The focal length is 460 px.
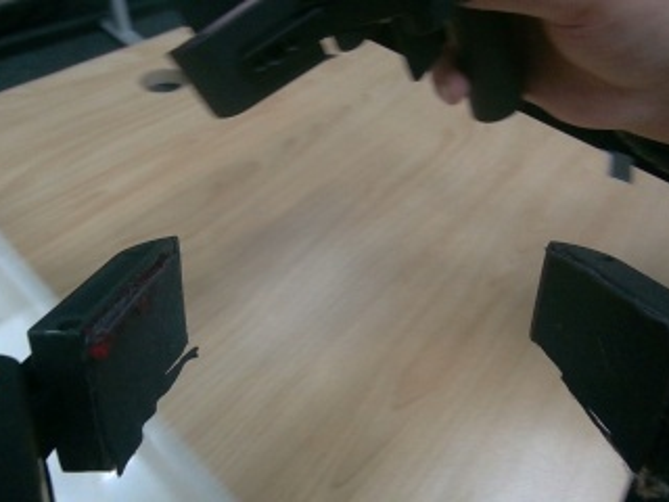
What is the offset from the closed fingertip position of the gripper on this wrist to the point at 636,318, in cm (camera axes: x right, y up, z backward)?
(4.1, -0.3, 4.3)

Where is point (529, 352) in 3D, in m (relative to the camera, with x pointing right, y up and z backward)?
(0.134, -0.070, -0.316)

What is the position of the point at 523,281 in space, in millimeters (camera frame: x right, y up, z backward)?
(146, -23, -356)

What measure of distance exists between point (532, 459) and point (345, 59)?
1.508 feet

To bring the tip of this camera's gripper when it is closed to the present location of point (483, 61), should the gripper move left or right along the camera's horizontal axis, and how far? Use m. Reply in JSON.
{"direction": "right", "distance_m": 0.055}

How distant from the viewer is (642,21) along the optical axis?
0.483ft

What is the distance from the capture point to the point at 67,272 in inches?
12.29

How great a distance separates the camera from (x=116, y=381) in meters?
0.068

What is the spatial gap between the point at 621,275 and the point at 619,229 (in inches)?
15.06

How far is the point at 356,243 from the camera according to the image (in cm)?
36.1

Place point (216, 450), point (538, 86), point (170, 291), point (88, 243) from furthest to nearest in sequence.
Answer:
point (88, 243) → point (216, 450) → point (538, 86) → point (170, 291)

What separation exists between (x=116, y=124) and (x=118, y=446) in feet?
1.393

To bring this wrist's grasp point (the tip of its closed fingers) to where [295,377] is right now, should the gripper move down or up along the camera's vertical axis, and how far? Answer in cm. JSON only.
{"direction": "down", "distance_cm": 7.2}

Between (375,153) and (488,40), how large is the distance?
25.7 centimetres

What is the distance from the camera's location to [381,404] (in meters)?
0.279

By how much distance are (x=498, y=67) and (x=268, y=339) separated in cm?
20.5

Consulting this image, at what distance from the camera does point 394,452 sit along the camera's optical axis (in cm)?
26.1

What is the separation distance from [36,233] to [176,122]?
0.552 ft

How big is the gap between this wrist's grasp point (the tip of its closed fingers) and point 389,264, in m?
0.240

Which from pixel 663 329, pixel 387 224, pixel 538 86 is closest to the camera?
pixel 663 329

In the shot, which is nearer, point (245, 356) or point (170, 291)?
point (170, 291)

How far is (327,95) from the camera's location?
19.42 inches

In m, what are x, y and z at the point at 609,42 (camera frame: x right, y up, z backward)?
(0.092, 0.070, -0.154)

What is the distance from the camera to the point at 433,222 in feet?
1.265

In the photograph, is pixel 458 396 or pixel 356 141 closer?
pixel 458 396

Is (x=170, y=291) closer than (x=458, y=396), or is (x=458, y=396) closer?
(x=170, y=291)

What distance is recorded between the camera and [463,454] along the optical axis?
0.870 feet
